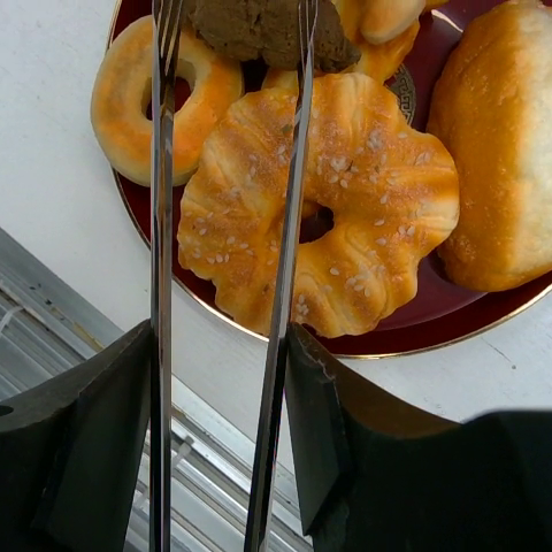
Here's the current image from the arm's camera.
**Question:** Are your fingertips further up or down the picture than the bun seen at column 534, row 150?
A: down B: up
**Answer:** A

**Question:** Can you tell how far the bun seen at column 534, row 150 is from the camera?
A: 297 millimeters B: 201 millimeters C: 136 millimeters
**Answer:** B

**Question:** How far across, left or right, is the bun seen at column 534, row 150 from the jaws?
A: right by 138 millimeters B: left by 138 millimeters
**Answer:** A

